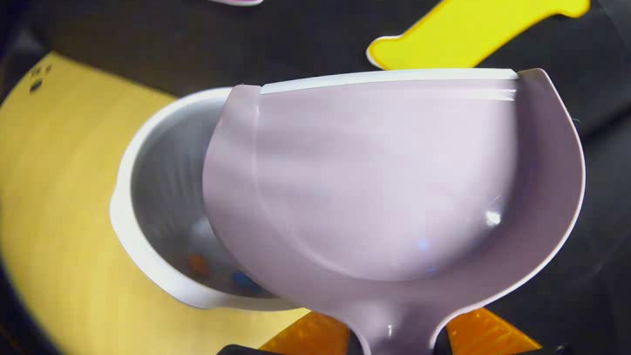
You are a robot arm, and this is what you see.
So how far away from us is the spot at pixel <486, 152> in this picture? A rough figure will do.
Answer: about 14cm
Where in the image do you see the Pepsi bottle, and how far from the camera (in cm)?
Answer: I don't see the Pepsi bottle anywhere in the frame.
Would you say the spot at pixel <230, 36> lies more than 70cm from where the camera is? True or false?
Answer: false
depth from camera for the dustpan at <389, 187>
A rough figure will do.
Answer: about 16cm
